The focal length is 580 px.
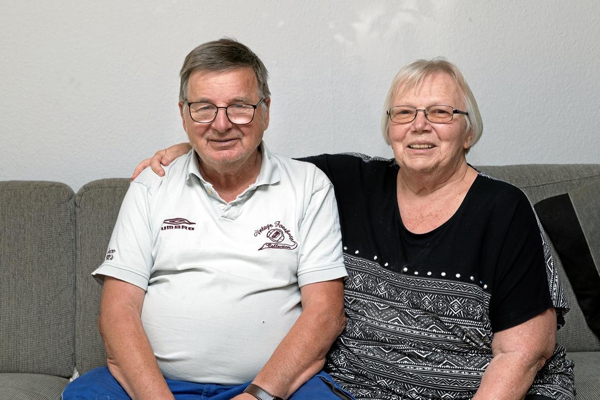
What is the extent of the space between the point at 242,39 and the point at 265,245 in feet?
3.19

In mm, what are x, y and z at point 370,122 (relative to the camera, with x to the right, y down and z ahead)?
(284, -311, 2359)

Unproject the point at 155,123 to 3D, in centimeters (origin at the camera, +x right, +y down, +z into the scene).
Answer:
(-56, -30, 228)

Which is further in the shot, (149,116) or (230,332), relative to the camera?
(149,116)

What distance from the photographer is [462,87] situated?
64.7 inches

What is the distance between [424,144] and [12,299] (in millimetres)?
1415

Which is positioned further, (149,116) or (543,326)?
(149,116)

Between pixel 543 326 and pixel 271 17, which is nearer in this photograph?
pixel 543 326

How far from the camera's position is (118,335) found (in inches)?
62.1

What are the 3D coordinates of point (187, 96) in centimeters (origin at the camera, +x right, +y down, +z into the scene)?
(-32, -30, 167)

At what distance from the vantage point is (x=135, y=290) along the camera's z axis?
5.44 ft

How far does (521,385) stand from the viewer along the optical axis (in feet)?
4.82

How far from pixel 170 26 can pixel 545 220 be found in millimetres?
1535

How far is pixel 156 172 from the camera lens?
70.0 inches

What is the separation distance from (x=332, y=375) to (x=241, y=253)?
445 mm

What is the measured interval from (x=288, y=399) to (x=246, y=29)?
4.55ft

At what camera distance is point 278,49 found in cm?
227

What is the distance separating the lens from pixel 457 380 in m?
1.55

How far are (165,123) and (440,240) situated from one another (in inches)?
48.1

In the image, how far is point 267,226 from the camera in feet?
5.49

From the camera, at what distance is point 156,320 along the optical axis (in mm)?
1639
